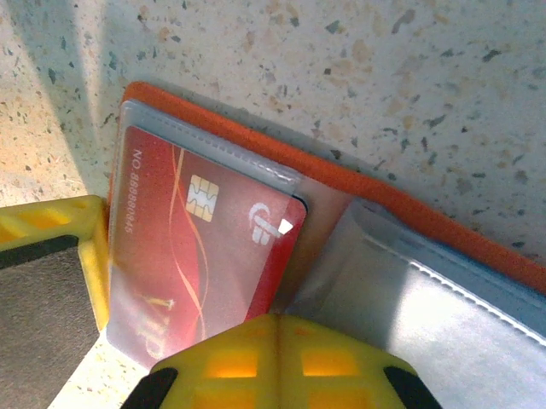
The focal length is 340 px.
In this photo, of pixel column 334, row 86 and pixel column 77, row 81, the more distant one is pixel column 77, row 81.
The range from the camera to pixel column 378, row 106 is 3 in.
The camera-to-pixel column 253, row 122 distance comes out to 3 in.
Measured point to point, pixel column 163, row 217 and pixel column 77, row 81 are 2 in apart.
